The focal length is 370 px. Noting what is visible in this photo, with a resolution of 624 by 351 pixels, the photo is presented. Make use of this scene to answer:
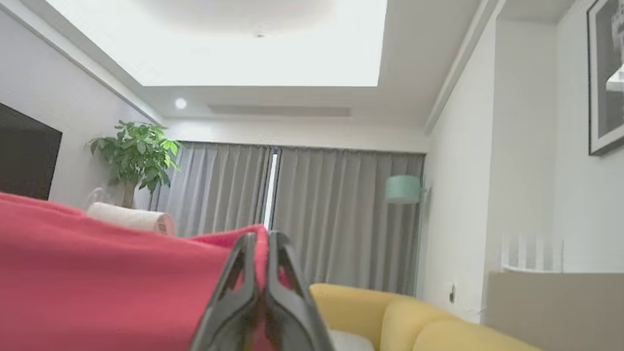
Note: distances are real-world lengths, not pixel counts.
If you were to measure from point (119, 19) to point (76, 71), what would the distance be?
70.3 cm

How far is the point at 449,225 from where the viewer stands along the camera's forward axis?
2.510 metres

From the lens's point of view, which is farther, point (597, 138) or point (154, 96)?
point (154, 96)

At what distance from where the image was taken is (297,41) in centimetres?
274.4

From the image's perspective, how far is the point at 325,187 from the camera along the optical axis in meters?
3.882

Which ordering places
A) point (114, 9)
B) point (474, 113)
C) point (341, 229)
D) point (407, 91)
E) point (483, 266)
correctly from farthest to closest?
point (341, 229)
point (407, 91)
point (114, 9)
point (474, 113)
point (483, 266)

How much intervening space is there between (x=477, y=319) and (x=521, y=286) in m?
0.449

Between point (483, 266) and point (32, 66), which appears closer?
point (483, 266)

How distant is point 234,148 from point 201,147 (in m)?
0.412

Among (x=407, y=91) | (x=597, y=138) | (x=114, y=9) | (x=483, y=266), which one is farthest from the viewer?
(x=407, y=91)

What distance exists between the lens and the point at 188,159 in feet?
13.620

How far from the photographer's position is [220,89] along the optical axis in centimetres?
354.2

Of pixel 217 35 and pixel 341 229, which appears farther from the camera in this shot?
pixel 341 229

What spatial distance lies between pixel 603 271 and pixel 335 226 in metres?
2.556

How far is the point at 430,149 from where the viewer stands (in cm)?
364.8

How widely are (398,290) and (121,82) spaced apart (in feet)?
11.091

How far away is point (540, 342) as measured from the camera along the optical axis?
1143 mm

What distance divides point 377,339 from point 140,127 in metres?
2.756

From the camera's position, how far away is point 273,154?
159.69 inches

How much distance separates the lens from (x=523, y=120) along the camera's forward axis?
6.151 feet

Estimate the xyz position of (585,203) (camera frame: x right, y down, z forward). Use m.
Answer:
(1.033, 0.112, 1.516)

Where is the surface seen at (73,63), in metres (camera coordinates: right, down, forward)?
(-2.005, -0.963, 2.912)

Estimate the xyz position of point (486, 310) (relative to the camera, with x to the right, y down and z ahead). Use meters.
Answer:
(0.764, 0.597, 1.659)
